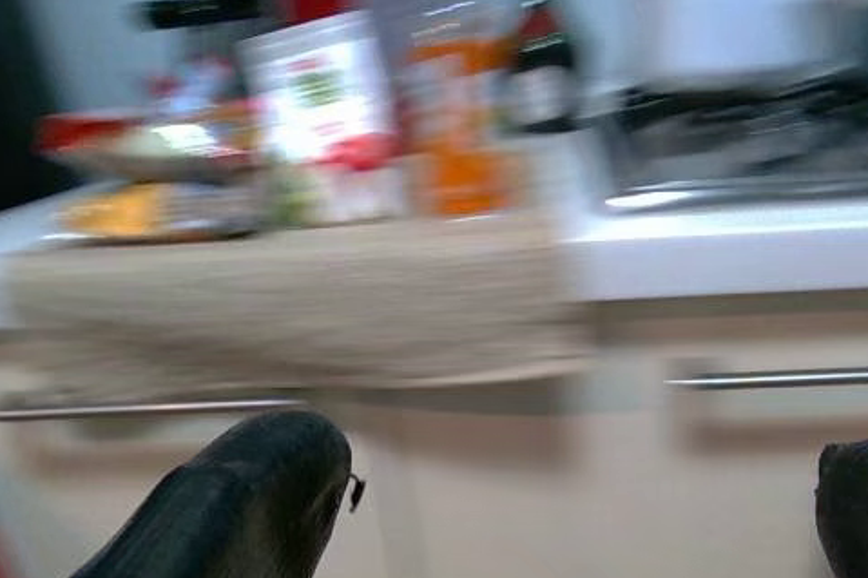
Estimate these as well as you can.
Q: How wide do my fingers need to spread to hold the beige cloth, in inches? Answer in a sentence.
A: The beige cloth measures 3.7 inches across.
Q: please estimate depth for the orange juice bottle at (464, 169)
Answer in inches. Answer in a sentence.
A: In this image, the depth of the orange juice bottle at (464, 169) is roughly 17.5 inches.
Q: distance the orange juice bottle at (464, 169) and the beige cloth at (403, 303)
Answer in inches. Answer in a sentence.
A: Going straight from the orange juice bottle at (464, 169) to the beige cloth at (403, 303) covers 3.7 inches.
